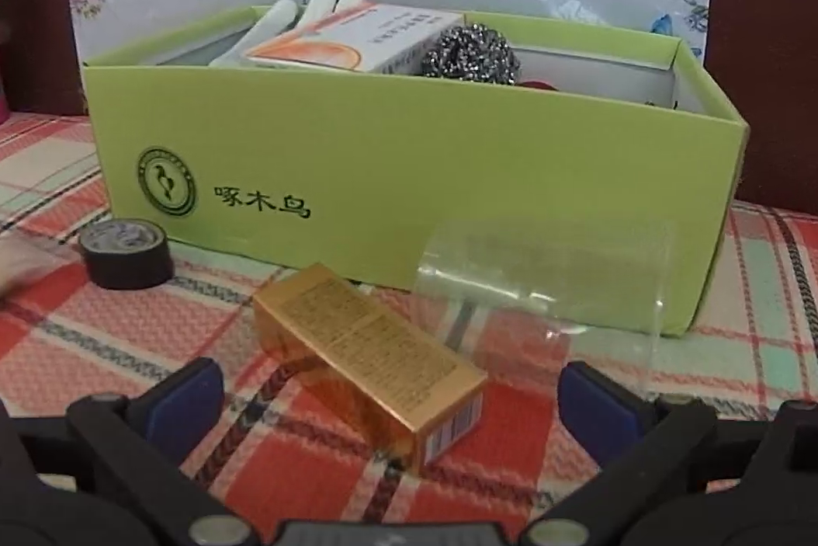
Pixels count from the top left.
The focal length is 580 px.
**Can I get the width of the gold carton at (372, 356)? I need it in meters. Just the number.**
0.037

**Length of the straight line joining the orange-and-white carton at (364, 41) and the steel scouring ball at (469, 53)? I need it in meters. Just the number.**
0.051

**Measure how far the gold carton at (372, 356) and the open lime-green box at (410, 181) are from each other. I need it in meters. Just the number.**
0.067

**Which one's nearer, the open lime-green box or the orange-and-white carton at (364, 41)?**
open lime-green box

